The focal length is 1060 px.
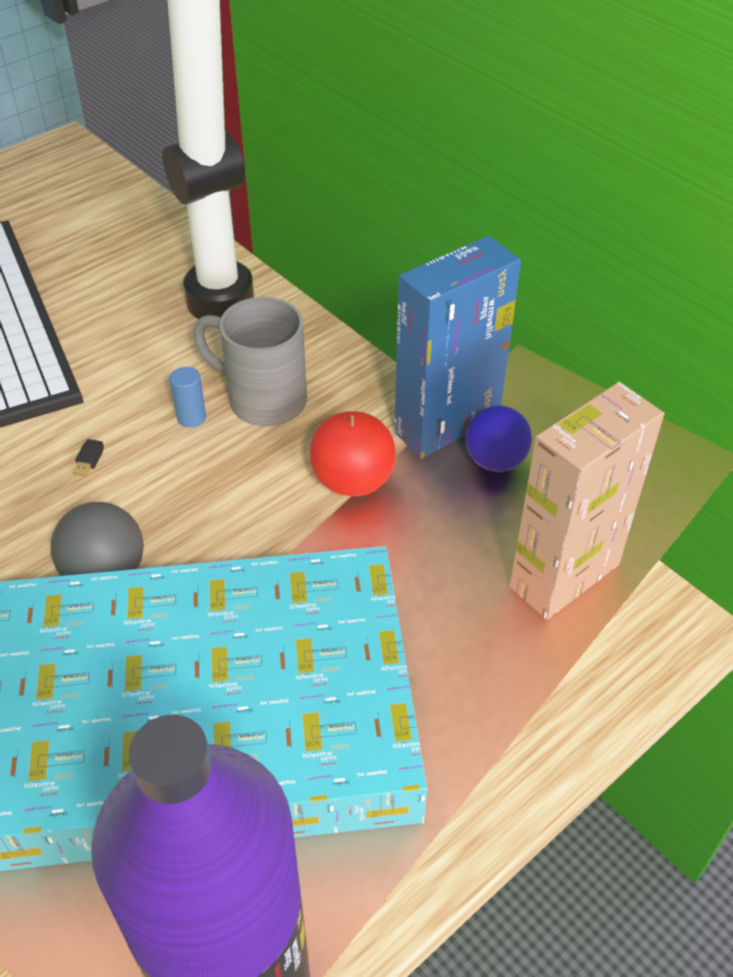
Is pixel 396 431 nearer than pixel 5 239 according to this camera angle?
Yes

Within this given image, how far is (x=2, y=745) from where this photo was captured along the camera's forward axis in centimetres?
69.3

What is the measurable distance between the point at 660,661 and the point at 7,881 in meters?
0.48

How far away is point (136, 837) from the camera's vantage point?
0.43 m

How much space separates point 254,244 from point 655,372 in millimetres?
767

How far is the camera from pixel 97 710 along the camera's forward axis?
71.0 cm

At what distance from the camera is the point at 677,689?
78.2cm

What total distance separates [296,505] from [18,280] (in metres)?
0.41

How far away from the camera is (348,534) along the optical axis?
2.877ft

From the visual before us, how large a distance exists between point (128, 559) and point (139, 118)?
8.474ft

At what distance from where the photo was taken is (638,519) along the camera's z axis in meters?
0.89

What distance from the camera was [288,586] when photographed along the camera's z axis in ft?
2.55

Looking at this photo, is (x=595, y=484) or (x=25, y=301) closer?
(x=595, y=484)

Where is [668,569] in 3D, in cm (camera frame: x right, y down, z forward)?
(24.3, 6.5, 85.5)

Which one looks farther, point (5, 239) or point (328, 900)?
point (5, 239)

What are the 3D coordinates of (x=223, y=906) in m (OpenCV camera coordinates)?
(-0.059, 0.172, 0.437)

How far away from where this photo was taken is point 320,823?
0.69m

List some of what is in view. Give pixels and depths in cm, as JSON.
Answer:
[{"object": "cylinder", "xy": [188, 396], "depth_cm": 92.9}, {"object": "ball", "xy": [96, 540], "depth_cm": 79.0}]
